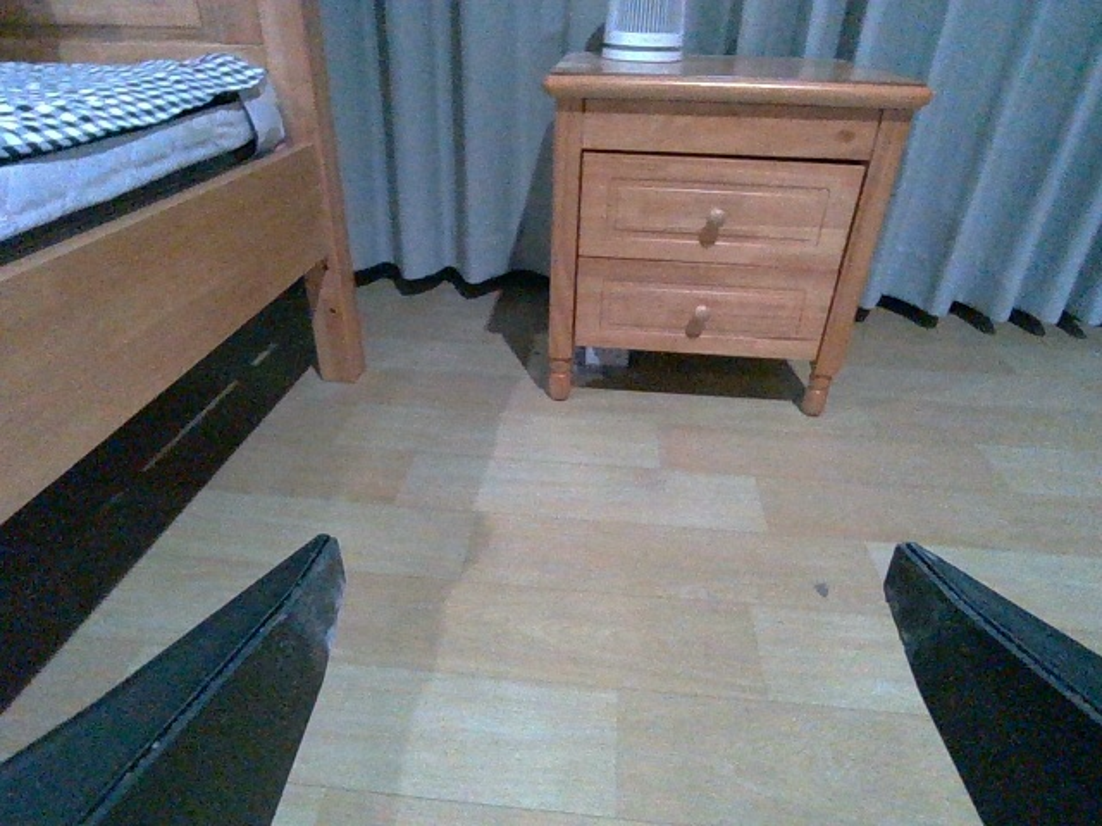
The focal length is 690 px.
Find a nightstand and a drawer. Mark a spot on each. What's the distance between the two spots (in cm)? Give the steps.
Nightstand: pixel (725, 181), depth ≈ 89.2 cm
Drawer: pixel (656, 207), depth ≈ 91.3 cm
Difference in the image plane ≈ 9.1 cm
Depth difference = 91.3 − 89.2 = 2.1 cm
Total distance = √(difference in the image plane² + depth difference²) = √(9.1² + 2.1²) = 9.3 cm
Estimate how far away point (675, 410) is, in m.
1.093
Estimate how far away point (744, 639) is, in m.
0.706
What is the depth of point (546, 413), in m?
1.071
